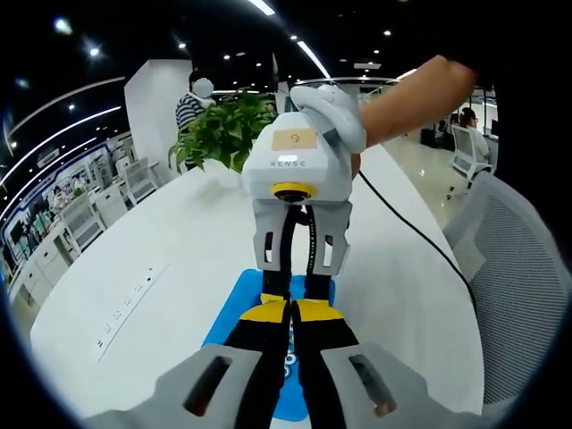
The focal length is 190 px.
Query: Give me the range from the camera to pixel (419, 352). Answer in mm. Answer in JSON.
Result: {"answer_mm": 141}
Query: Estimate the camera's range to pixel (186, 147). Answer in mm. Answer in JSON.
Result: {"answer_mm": 493}
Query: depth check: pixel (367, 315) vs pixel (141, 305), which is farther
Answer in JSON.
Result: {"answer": "pixel (141, 305)"}
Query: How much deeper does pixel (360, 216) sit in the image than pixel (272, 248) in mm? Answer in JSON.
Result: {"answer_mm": 239}
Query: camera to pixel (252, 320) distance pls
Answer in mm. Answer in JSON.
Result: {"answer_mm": 80}
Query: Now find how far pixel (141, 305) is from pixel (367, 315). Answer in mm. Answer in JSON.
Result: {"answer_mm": 387}
